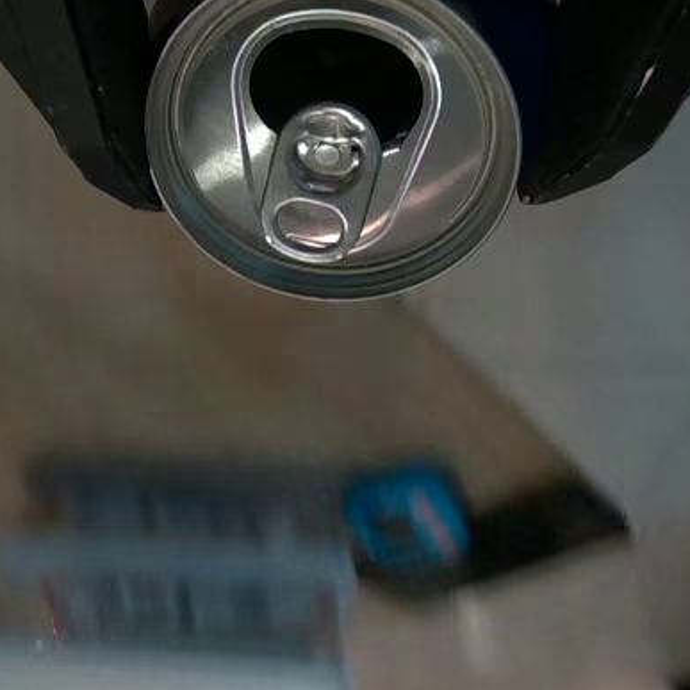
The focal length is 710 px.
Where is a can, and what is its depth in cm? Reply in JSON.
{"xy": [355, 32], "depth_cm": 7.7}
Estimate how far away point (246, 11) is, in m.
0.077
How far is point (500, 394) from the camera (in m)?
0.326
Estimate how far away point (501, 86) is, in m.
0.080
